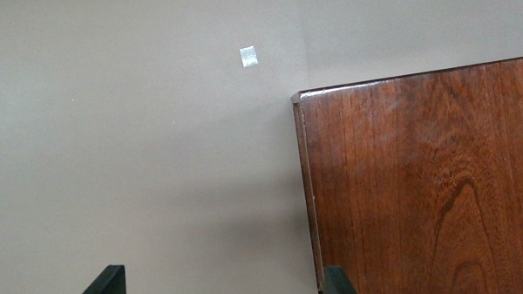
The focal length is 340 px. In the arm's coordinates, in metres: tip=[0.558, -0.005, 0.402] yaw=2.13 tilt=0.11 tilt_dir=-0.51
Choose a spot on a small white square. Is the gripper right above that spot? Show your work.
Small white square: pixel (248, 55)
Where the gripper would land: (263, 150)
Error right in the picture ≈ -0.021 m
Error up in the picture ≈ 0.156 m
Picture right, in the arm's axes = (cos(yaw), sin(yaw)) = (cos(2.13), sin(2.13)) = (-0.531, 0.848)
Picture up, in the arm's axes = (-sin(yaw), cos(yaw)) = (-0.848, -0.531)
Move = error right * picture right + error up * picture up = -0.021 * (-0.531, 0.848) + 0.156 * (-0.848, -0.531) = (-0.121, -0.101) m
Goal = tip + move = (0.558, -0.005) + (-0.121, -0.101) = (0.437, -0.106) m
Distance to move = sqrt((-0.121)^2 + (-0.101)^2) = 0.158 m
Lined up (within 0.02 m)? 0.158 >= 0.02, so no
